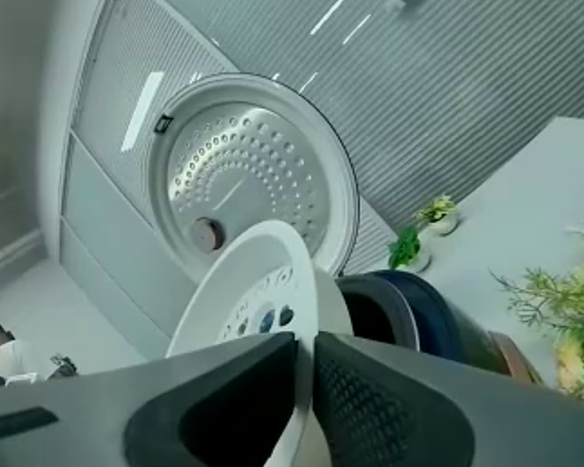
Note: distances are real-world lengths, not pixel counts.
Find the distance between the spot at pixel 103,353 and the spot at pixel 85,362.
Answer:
0.233 meters
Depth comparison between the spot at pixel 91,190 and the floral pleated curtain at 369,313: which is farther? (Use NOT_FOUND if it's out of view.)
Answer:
NOT_FOUND
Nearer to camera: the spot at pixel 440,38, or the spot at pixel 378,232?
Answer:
the spot at pixel 440,38
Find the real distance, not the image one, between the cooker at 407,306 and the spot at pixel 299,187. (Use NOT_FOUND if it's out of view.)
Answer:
0.163 meters
